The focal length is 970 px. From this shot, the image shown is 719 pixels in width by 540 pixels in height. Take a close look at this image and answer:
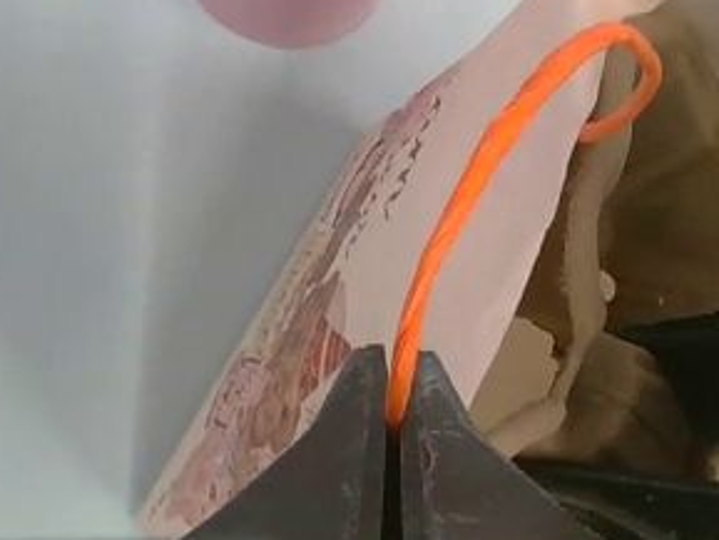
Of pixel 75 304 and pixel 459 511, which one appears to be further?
pixel 75 304

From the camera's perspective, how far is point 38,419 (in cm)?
41.9

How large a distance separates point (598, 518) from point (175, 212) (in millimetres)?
283

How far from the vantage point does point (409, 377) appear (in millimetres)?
132

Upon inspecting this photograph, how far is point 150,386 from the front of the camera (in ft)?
1.415

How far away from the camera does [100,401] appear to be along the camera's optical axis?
0.426 meters

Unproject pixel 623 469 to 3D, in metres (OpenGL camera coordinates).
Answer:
(0.056, -0.042, -0.202)

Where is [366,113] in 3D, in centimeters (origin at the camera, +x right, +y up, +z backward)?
(0.4, 7.6, -46.2)

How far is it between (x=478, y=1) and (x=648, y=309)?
247mm

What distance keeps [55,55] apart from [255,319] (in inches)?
5.74

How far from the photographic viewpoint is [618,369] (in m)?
0.221

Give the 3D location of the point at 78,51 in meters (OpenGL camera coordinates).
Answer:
(-0.124, 0.098, -0.431)

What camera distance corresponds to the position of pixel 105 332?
1.403 feet

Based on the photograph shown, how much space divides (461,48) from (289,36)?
91 millimetres

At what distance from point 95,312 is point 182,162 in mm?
77

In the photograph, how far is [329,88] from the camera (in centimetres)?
45.8

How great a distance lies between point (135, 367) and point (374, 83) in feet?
0.567

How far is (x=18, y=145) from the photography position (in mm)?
423

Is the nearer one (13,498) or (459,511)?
(459,511)

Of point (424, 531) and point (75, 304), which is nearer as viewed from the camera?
point (424, 531)

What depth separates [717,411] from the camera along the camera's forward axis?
0.744ft
